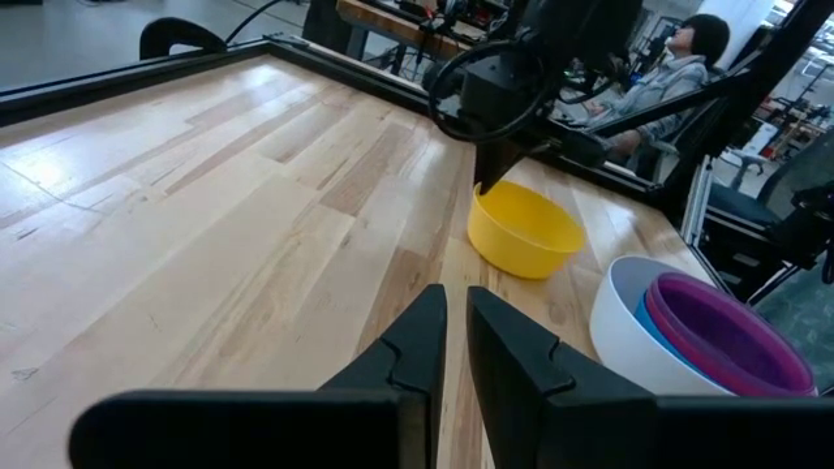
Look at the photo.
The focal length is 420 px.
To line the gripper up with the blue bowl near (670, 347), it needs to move seventeen centimetres right.
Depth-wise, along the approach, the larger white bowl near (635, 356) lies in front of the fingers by fifteen centimetres.
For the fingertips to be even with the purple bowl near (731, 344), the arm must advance twenty centimetres.
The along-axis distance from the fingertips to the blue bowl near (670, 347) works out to sixteen centimetres.
